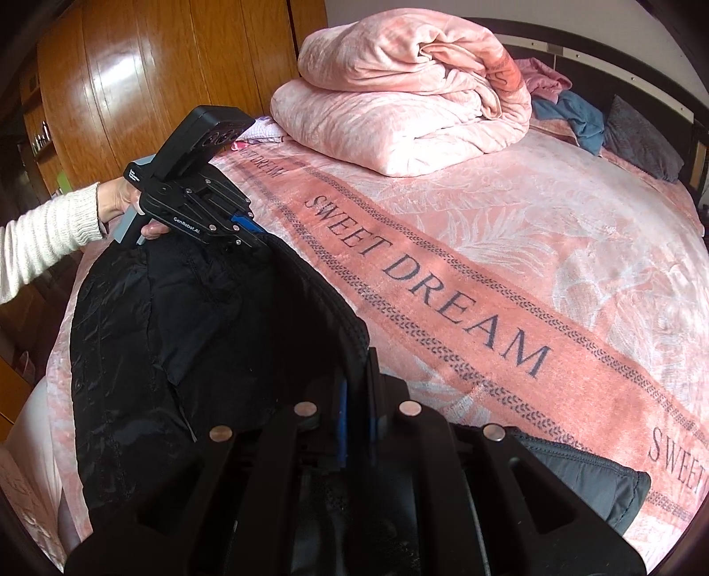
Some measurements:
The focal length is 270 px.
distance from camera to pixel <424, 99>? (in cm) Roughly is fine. 44 centimetres from the camera.
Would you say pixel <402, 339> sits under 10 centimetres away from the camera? No
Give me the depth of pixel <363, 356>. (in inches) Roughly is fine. 5 inches, roughly.
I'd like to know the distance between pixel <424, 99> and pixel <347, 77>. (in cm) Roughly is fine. About 17 centimetres.
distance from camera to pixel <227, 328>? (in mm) It's 253 millimetres away.
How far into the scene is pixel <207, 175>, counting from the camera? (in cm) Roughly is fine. Around 23 centimetres.
